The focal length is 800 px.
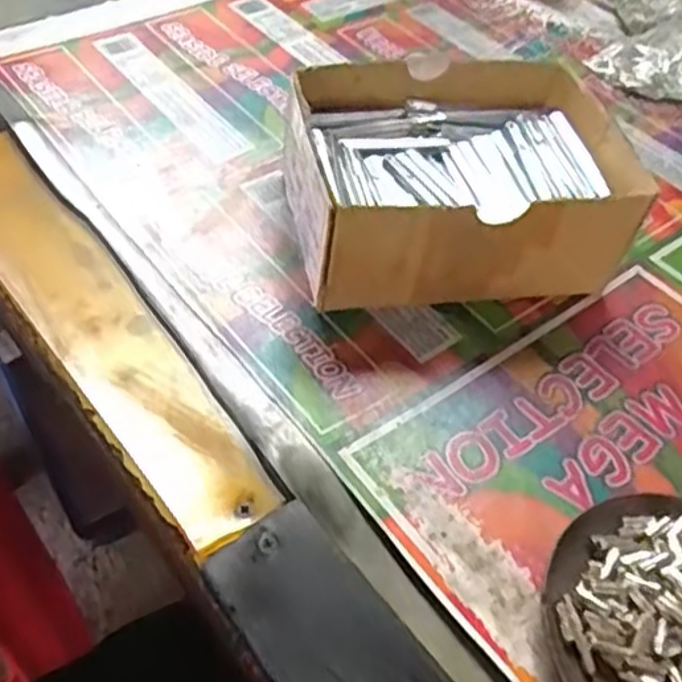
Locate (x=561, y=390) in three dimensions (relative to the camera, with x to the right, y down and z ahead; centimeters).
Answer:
(10.3, 2.3, 39.7)

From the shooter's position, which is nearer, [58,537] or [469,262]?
[469,262]

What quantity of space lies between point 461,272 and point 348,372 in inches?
3.03

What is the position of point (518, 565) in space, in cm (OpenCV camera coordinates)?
(7.0, 8.9, 33.6)

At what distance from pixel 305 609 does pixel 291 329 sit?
14.2 centimetres

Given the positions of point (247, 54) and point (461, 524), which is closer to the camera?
point (461, 524)

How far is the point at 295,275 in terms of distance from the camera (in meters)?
0.42

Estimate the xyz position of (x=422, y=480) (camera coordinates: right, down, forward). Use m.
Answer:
(0.033, 0.059, 0.352)

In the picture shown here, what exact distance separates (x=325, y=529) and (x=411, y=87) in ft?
0.84

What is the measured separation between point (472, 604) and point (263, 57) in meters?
0.38

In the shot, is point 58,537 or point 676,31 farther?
point 58,537

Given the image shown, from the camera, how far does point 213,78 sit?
1.737ft

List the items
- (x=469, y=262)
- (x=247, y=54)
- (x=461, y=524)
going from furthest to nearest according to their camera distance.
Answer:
1. (x=247, y=54)
2. (x=469, y=262)
3. (x=461, y=524)

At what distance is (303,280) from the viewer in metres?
0.41

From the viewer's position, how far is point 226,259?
0.42 m

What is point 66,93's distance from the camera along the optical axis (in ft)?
1.61

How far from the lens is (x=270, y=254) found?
1.401 feet

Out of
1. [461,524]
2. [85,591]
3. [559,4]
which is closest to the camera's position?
[461,524]

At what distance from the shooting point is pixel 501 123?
45.2 cm

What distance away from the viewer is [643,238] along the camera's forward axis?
471 mm

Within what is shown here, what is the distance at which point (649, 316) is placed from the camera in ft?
1.44

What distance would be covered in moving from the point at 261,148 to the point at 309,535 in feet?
0.84

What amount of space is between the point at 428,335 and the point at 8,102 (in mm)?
294
